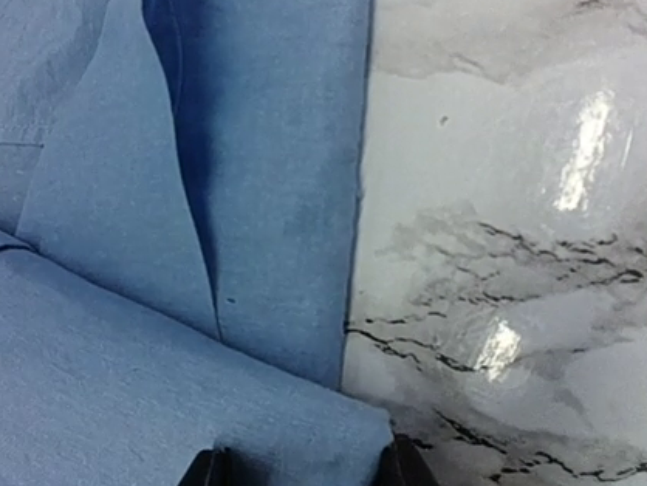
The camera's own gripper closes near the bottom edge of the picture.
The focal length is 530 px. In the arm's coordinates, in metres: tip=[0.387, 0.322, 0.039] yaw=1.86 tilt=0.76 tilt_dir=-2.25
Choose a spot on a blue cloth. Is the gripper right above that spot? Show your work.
Blue cloth: pixel (118, 81)
Spot straight below the gripper: (294, 469)
Offset right in the picture ~ -0.056 m
Offset up in the picture ~ 0.092 m
Picture right, in the arm's axes = (cos(yaw), sin(yaw)) = (cos(1.86), sin(1.86)) = (-0.285, 0.958)
Picture up, in the arm's axes = (-sin(yaw), cos(yaw)) = (-0.958, -0.285)
Move = offset right * picture right + offset up * picture up = -0.056 * (-0.285, 0.958) + 0.092 * (-0.958, -0.285) = (-0.072, -0.080) m
Goal = tip + move = (0.387, 0.322) + (-0.072, -0.080) = (0.315, 0.242) m
Length of the move = sqrt((-0.072)**2 + (-0.080)**2) = 0.108 m
Lined up (within 0.02 m)? 0.108 >= 0.02, so no
